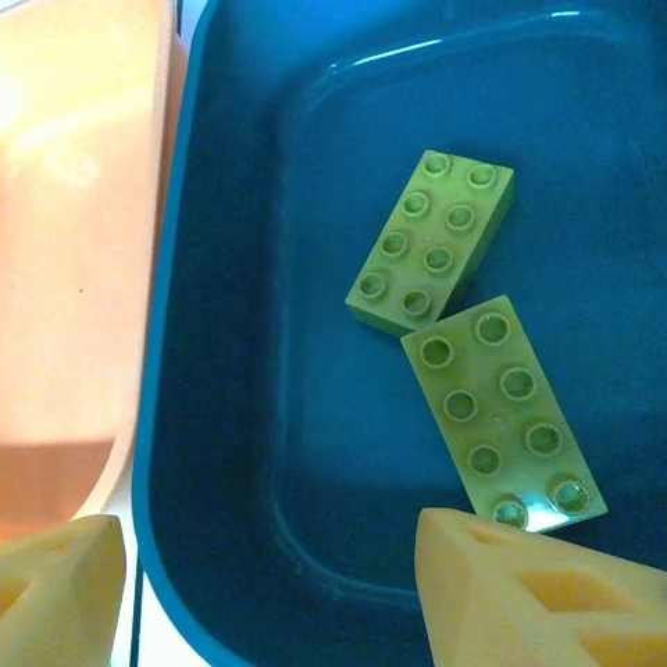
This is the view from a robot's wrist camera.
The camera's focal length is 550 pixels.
Tell me the distance between the camera and the dark teal tray located at (284, 278). [centimetres] No need to be exact. Number only. Answer: 22
If I wanted my jaws lined up with the dark teal tray located at (284, 278), how far would I slide sideways? [centimetres] No need to be exact. Answer: right by 1
